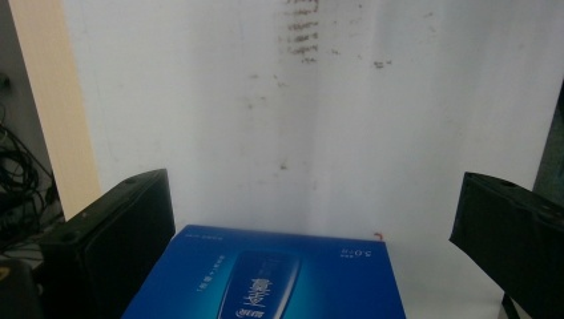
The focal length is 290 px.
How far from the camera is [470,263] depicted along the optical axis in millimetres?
327

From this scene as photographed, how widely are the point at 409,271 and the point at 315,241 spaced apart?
0.389 feet

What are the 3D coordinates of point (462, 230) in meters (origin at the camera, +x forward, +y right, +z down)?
(0.091, 0.057, 0.022)

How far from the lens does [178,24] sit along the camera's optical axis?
0.987ft

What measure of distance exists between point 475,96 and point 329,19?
0.159 m

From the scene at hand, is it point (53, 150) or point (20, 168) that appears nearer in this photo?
point (53, 150)

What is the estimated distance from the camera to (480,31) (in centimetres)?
26.0

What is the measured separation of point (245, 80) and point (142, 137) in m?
0.146

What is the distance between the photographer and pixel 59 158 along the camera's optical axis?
396mm

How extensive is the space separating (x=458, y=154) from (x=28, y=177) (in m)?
1.556

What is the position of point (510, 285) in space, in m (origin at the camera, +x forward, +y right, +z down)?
(0.074, 0.058, 0.032)

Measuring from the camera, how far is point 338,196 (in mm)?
327

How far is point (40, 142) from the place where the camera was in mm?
1197

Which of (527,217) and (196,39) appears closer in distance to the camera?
(527,217)

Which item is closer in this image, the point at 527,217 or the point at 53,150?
the point at 527,217

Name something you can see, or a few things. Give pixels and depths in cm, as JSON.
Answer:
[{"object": "carton", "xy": [265, 279], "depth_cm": 26.8}]

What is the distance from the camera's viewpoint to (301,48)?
289 millimetres

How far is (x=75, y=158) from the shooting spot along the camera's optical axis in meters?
0.386
